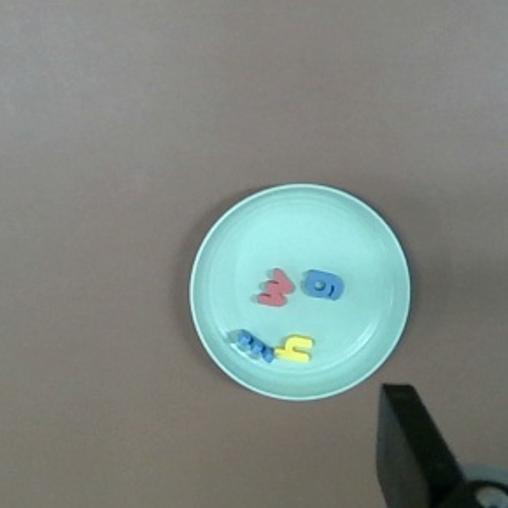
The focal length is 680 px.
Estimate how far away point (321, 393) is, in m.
0.618
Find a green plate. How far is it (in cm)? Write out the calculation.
Position in the image: (300, 228)
Edge pixels: (191, 292), (409, 292)
Apparent size = 409 − 191 = 218 px
Actual size ≈ 19.6 cm
Distance from the camera = focal length × actual size ÷ apparent size = 680 × 19.6 ÷ 218 = 61.1 cm
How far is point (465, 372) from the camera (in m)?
0.644
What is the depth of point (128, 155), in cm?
62.9
